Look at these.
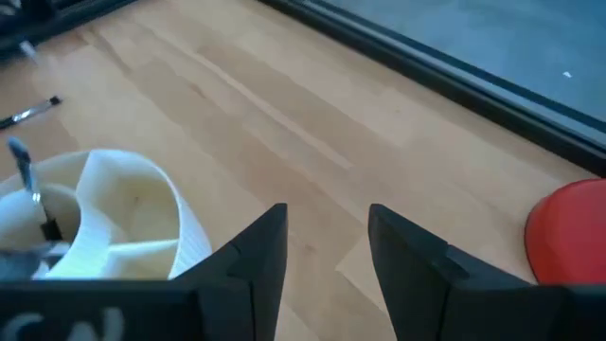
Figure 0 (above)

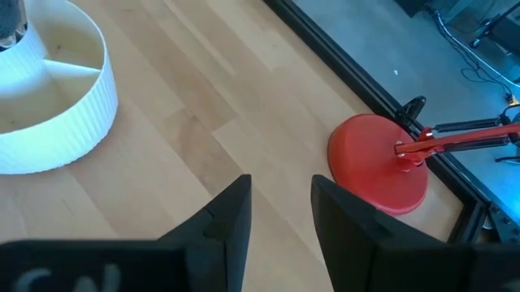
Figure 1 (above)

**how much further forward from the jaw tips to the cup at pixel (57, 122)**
About 9.1 cm

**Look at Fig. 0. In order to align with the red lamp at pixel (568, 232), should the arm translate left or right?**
Right

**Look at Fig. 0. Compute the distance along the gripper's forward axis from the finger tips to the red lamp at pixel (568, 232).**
About 12.0 cm

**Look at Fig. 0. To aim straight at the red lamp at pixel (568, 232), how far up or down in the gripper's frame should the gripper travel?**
Down: 7.8 cm

